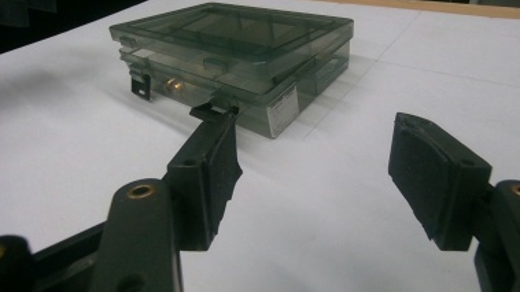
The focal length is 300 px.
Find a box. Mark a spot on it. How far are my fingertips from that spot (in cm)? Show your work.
Where the fingertips would meet: pixel (313, 144), depth ≈ 11.2 cm
Box: pixel (255, 59), depth ≈ 19.8 cm
Forward = object depth − fingertip depth = 19.8 − 11.2 = 8.6 cm
Right of the fingertips ≈ -3.2 cm
Down from the fingertips ≈ -5.2 cm
Straight-line distance = √(forward² + right² + down²) = √(8.6² + (-3.2)² + (-5.2)²) = 10.5 cm
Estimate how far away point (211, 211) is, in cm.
7.5
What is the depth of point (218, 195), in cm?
8.0
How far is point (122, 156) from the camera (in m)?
0.233
